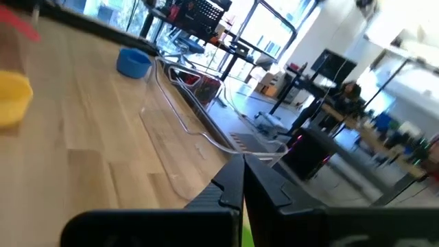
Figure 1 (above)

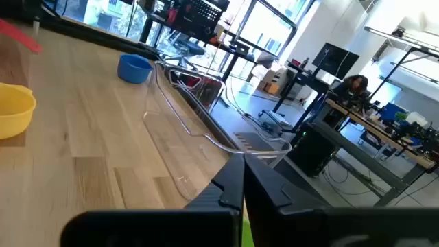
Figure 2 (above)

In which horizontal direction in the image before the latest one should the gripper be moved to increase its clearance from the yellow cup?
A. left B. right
B.
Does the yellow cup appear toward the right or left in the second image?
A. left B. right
A.
